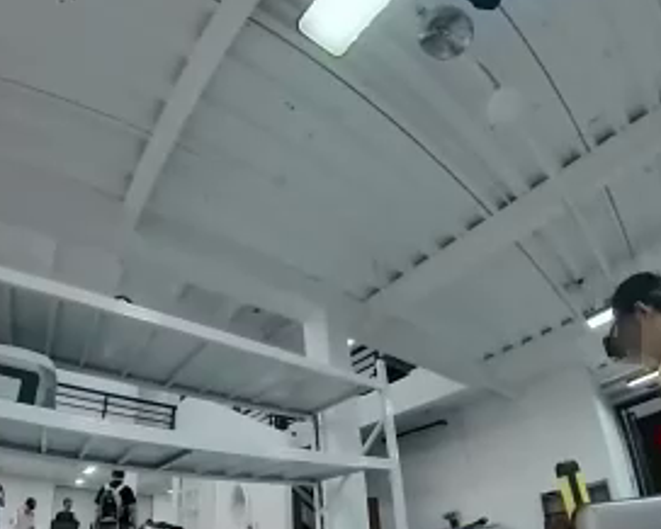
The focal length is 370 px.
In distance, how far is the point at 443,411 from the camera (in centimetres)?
506.7

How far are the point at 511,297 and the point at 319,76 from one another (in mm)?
2445

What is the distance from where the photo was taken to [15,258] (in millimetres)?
3477

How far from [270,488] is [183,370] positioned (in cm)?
284.4

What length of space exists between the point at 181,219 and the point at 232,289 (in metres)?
0.54

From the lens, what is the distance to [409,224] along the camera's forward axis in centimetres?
242.1

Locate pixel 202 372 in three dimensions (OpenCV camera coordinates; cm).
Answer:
(-56.9, 46.4, 151.5)

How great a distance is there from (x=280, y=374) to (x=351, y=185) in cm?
114.2

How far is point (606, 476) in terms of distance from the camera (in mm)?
3405

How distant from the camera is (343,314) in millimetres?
2769

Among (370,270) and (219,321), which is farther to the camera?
(219,321)

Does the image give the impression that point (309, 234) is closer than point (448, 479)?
Yes

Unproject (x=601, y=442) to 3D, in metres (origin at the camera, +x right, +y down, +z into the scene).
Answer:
(3.442, 1.940, 3.682)

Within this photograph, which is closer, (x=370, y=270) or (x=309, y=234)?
(x=309, y=234)

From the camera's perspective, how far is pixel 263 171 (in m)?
2.00

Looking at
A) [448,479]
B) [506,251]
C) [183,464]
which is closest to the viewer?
[183,464]

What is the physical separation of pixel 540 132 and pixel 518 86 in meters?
0.33

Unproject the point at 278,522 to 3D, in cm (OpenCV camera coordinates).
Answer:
(-51.4, 270.5, 318.1)

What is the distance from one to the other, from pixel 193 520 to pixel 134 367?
157.49 inches

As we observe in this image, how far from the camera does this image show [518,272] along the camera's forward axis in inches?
113.57

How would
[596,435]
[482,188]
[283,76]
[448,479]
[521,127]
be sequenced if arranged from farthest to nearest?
[448,479] → [596,435] → [482,188] → [521,127] → [283,76]

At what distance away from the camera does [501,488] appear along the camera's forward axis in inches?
158.77

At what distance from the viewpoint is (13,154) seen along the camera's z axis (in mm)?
1584
